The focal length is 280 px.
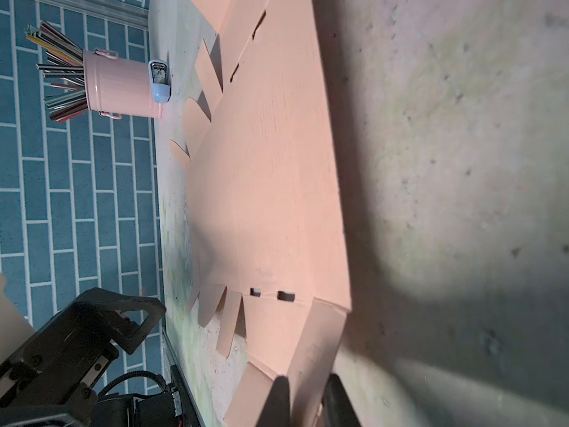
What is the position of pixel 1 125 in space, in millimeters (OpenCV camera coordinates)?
(-581, -169, 636)

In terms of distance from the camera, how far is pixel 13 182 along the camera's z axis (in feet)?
2.090

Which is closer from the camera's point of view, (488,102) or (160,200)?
(488,102)

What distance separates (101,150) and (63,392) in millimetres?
613

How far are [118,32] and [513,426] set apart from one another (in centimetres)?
94.6

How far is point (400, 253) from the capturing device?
8.8 cm

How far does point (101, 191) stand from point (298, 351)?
29.54 inches

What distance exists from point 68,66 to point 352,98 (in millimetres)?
561

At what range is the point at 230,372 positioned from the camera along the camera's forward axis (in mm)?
251

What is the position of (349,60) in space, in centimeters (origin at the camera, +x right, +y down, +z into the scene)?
(2.4, -5.1, 10.3)

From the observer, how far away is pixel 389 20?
0.090 m

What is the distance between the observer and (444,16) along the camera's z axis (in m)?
0.075

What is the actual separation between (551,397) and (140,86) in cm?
62.9

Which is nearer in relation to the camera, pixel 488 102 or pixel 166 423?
pixel 488 102

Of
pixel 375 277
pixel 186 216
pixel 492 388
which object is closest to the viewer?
pixel 492 388

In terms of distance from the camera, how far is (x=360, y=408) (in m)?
0.107

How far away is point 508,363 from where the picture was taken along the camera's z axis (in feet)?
0.205

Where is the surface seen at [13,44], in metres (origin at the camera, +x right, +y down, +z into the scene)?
(-0.568, -0.332, 0.657)

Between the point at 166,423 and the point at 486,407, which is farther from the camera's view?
the point at 166,423

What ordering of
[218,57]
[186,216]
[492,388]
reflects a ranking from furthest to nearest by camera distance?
[186,216], [218,57], [492,388]

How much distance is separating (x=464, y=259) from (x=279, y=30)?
0.117 m

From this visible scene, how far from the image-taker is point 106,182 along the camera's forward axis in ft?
2.340

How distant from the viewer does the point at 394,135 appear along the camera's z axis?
8.8 centimetres
